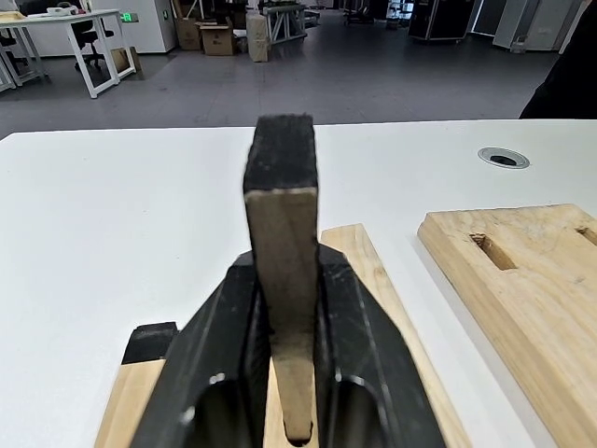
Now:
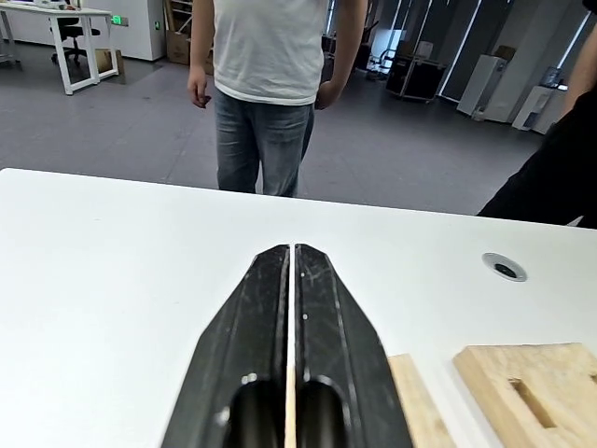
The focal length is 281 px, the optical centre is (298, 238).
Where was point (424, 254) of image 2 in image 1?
[408, 155]
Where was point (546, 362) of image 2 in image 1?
[520, 219]
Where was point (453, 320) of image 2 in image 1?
[428, 204]
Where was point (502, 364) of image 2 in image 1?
[465, 223]
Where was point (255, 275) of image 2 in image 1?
on the gripper
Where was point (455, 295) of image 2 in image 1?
[436, 184]
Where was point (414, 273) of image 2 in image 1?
[393, 171]
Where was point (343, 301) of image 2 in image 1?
on the gripper
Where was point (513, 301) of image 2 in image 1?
[505, 185]
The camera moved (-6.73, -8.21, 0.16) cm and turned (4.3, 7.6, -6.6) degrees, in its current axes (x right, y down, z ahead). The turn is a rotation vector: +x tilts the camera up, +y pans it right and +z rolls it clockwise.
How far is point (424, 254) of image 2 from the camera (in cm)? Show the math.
In image 1: (408, 155)
Lens distortion: small
With the camera's turn undone = (408, 155) rotated by (-4.3, -7.6, 6.6) degrees = (372, 191)
Disparity in y = 191 − 254 = -63 px
Pixels from centre = 191 − 238 = -47 px
Depth = (focal length × move down − pixels from centre × move ahead) ÷ disparity = (281 × (-8.21) − (-47) × 0.16) ÷ (-63) = (-2307.01 − (-7.52)) ÷ (-63) = -2299.49 ÷ (-63) = 36.5 cm
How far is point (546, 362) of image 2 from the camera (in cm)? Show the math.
In image 1: (520, 219)
Lens distortion: small
With the camera's turn undone = (520, 219) rotated by (-4.3, -7.6, 6.6) degrees = (465, 262)
Disparity in y = 262 − 362 = -100 px
Pixels from centre = 262 − 238 = 24 px
Depth = (focal length × move down − pixels from centre × move ahead) ÷ disparity = (281 × (-8.21) − 24 × 0.16) ÷ (-100) = (-2307.01 − 3.84) ÷ (-100) = -2310.85 ÷ (-100) = 23.1 cm
